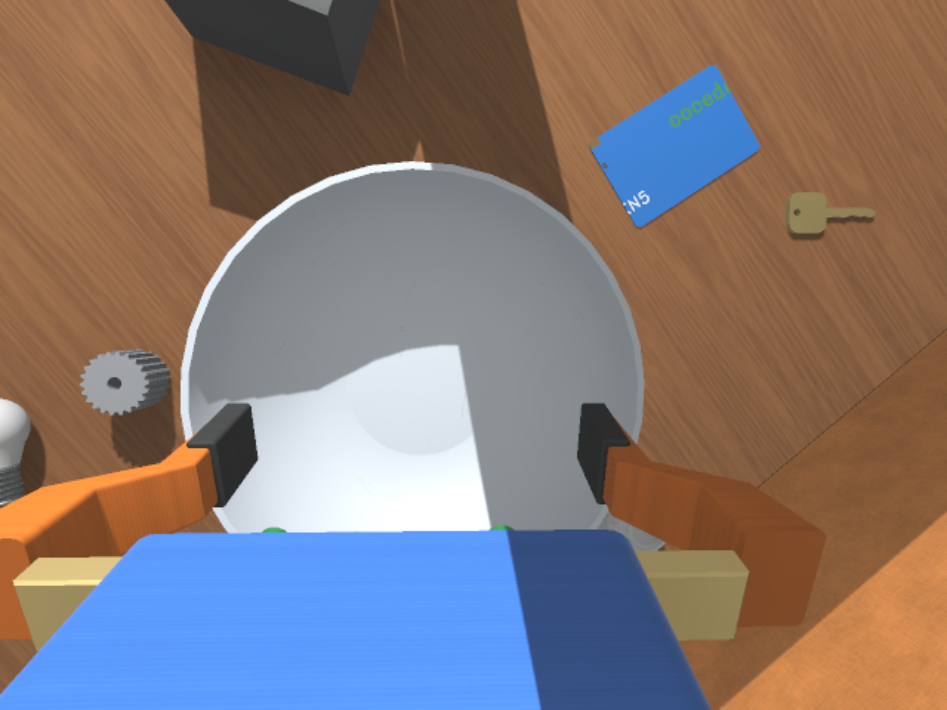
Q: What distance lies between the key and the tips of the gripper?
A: roughly 28.0 cm
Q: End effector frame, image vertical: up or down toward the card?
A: Go up.
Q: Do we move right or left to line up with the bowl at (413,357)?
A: Left for the bowl.
